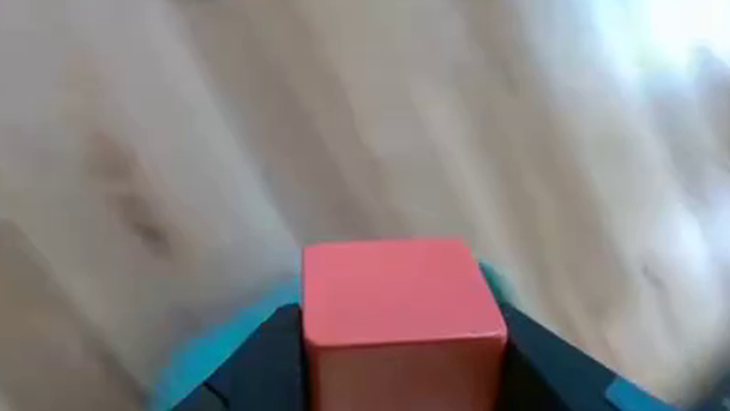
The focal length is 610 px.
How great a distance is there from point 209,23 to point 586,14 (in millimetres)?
208

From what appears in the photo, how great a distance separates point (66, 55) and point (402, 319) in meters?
0.198

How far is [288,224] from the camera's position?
0.270 meters

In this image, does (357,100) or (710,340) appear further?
(710,340)

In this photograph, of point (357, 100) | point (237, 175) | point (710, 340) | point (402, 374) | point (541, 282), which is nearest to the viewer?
point (402, 374)

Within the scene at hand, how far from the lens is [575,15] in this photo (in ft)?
1.110

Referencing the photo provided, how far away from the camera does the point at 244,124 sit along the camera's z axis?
0.853ft

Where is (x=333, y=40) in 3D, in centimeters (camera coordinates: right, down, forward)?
(-1.5, -7.4, 27.6)

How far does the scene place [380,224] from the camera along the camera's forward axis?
0.951 feet

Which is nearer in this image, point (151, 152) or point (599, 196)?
point (151, 152)

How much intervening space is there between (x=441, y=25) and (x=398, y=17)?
0.024 m

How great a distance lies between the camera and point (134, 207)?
0.789 feet

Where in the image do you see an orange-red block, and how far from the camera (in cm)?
(400, 393), 8.9 cm

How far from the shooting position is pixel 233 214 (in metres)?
0.259

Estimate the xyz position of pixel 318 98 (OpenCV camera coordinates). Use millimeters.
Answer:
(-21, -48, 274)

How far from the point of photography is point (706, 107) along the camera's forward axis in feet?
1.269

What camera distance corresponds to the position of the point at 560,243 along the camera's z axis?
0.339 m

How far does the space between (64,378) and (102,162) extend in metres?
0.087
